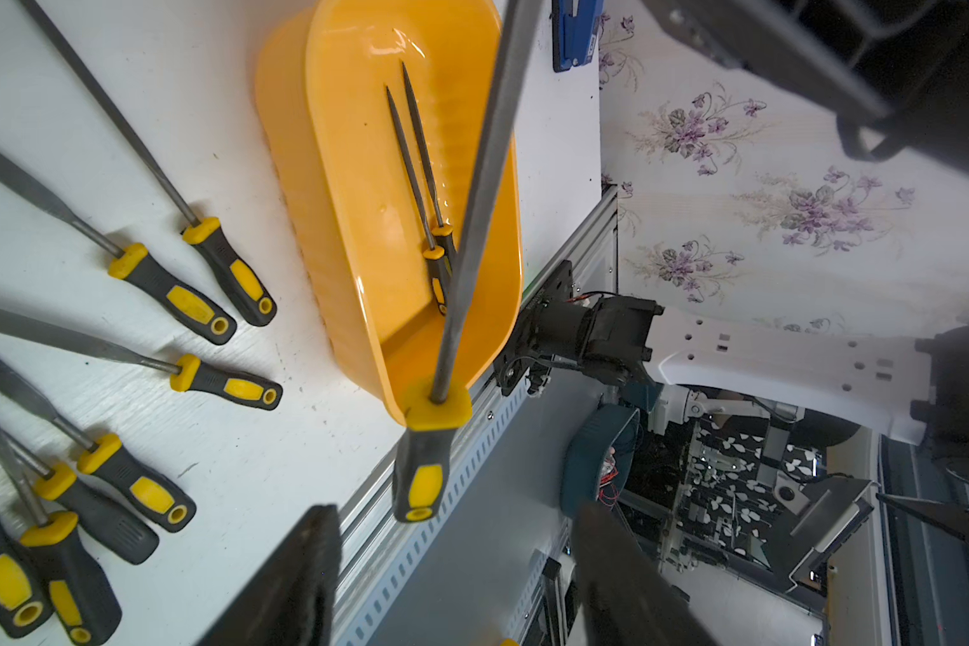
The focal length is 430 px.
the storage box seen at (380, 18) horizontal side vs hand ... Left
forward end effector travel left to the storage box seen at (380, 18) ... 0.251 metres
the storage box seen at (380, 18) up/down from approach axis (gripper frame) ... Up: 0.105 metres
